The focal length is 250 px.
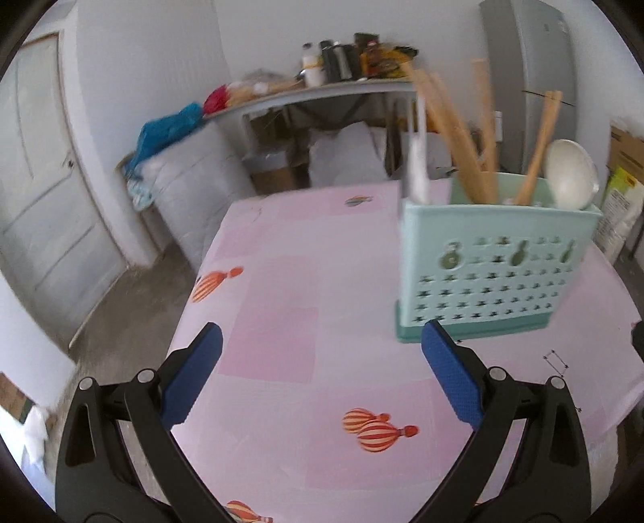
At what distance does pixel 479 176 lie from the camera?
17.0cm

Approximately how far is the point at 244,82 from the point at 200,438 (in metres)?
1.24

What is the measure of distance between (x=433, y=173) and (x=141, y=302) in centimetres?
174.8

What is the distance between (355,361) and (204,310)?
22.0cm

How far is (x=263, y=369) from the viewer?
0.24 m

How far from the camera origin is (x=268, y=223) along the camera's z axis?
0.47 m

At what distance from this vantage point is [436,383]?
0.638ft

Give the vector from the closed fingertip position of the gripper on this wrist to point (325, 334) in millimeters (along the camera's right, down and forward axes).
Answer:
(3, 51, 132)

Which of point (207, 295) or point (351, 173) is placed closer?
point (207, 295)

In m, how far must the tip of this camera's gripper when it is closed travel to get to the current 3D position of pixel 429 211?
0.10

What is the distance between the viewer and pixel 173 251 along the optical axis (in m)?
1.43

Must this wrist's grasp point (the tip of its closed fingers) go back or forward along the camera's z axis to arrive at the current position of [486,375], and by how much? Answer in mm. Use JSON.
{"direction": "back", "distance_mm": 69}

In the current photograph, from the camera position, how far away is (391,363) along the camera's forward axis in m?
0.22

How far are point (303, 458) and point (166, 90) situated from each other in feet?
6.76

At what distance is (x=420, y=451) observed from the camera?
147 millimetres

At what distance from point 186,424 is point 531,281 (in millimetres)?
380

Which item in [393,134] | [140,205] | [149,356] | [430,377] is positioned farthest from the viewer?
[393,134]

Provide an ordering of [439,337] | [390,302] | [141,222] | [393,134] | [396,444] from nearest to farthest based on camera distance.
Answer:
[439,337]
[396,444]
[390,302]
[141,222]
[393,134]

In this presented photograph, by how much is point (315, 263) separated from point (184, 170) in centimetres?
81.4

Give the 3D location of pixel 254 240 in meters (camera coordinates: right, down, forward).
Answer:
(-0.124, -0.028, 0.434)

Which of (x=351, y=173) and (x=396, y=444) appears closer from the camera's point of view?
(x=396, y=444)

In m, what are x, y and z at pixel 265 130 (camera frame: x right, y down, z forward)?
(-0.442, -0.958, 1.670)

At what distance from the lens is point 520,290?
0.19 metres

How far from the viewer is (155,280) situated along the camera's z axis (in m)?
1.22

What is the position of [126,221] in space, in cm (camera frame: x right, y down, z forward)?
(-118.0, -21.0, 112.6)

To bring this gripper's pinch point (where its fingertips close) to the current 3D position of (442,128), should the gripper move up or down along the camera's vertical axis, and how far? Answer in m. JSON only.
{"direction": "up", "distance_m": 0.140}

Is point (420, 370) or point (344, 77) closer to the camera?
point (420, 370)
